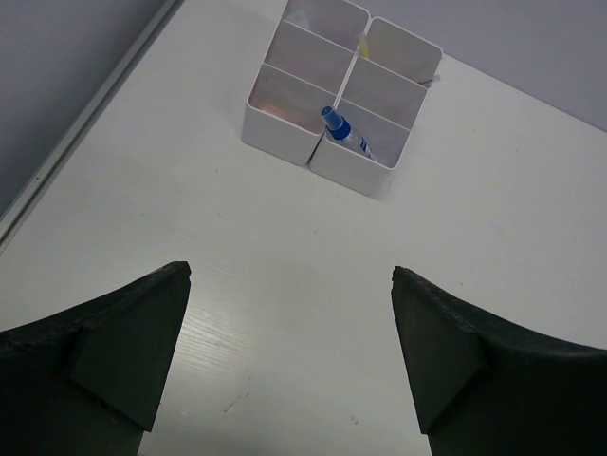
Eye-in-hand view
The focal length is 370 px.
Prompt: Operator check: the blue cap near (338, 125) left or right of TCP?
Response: right

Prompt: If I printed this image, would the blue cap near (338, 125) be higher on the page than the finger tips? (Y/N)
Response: Y.

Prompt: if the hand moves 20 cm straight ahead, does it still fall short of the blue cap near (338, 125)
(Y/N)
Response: Y.

